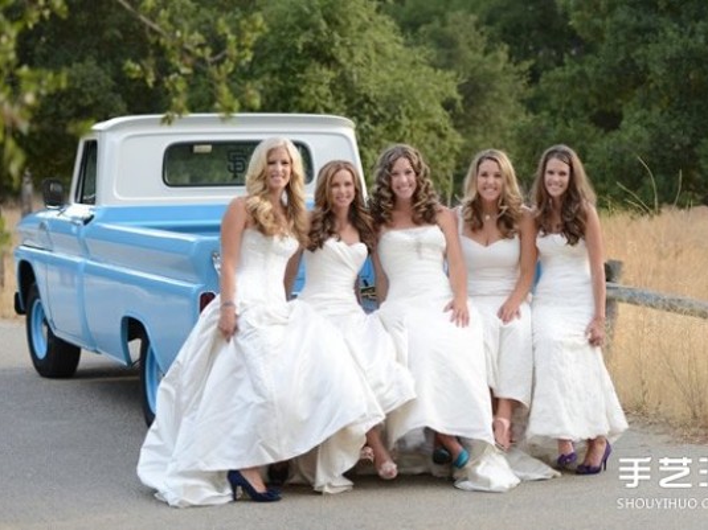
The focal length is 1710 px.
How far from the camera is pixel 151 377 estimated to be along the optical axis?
1028 centimetres

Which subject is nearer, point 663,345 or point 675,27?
point 663,345

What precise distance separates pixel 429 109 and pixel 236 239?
1683cm

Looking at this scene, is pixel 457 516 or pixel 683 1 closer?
pixel 457 516

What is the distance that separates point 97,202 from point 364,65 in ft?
41.6

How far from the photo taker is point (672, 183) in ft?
77.6

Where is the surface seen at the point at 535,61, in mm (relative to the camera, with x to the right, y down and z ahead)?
(4796, -5391, 45150)

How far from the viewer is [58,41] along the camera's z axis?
84.4 ft

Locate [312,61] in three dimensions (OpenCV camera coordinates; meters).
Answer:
(-0.57, -2.86, 23.94)

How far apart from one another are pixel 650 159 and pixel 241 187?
12107 mm

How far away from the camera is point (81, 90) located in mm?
24705

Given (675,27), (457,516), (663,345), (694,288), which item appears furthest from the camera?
(675,27)

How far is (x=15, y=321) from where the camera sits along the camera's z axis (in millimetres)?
19016

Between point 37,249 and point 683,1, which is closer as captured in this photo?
point 37,249

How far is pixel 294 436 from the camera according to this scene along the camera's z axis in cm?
814

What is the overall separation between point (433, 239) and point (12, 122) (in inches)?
203

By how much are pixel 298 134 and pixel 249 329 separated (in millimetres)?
4285

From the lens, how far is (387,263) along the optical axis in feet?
29.1

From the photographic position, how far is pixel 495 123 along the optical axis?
41.9 m

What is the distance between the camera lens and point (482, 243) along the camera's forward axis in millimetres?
9010

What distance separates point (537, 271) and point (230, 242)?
1.72m

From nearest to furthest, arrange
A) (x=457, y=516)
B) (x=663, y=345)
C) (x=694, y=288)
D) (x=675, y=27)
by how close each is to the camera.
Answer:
(x=457, y=516), (x=663, y=345), (x=694, y=288), (x=675, y=27)

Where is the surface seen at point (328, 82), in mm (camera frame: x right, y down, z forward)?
(-353, -2564, 23988)
